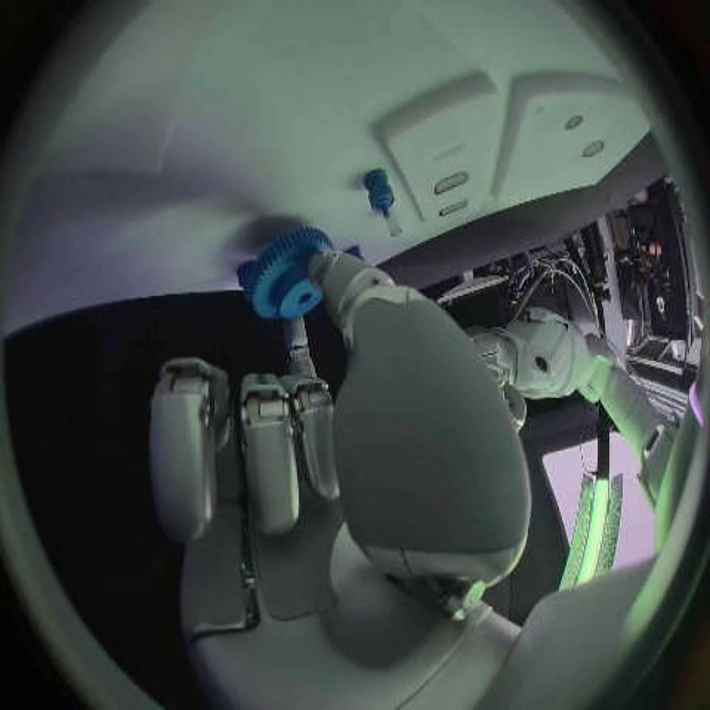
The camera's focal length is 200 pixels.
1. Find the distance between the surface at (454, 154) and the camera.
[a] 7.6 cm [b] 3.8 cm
a
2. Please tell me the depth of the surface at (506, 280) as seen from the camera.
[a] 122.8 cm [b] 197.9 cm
a
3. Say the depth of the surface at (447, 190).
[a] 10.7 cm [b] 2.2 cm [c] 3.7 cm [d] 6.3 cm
a
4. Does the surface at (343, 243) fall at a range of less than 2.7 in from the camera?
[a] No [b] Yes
a
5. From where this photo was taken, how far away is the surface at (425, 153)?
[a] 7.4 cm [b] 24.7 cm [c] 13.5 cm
a
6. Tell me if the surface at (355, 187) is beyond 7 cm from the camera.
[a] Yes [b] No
a
